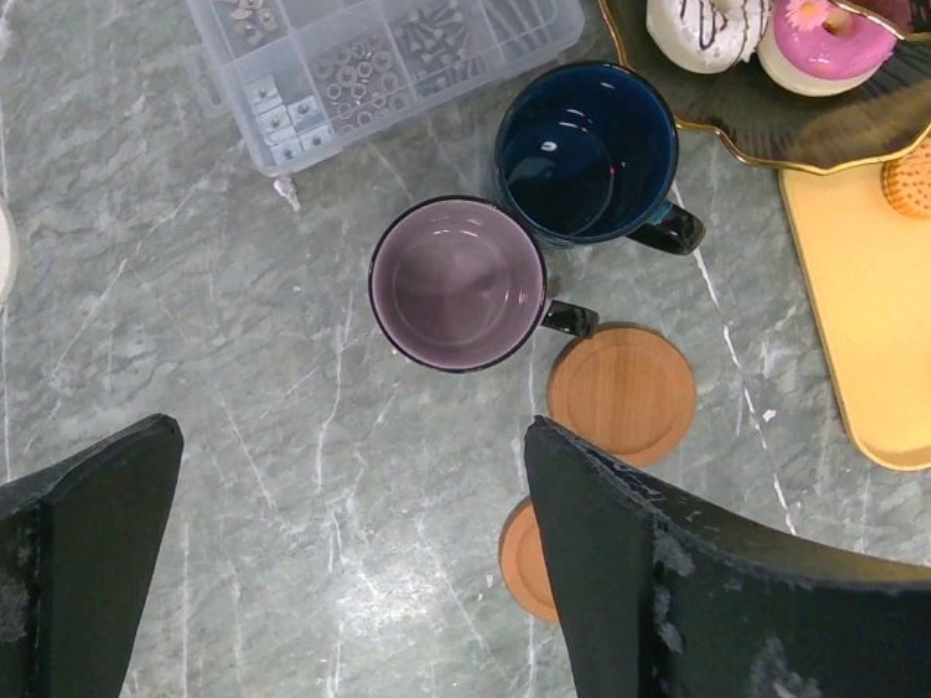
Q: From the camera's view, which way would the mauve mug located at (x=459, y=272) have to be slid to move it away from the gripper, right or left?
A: right
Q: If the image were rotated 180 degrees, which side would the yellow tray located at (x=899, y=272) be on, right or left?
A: left
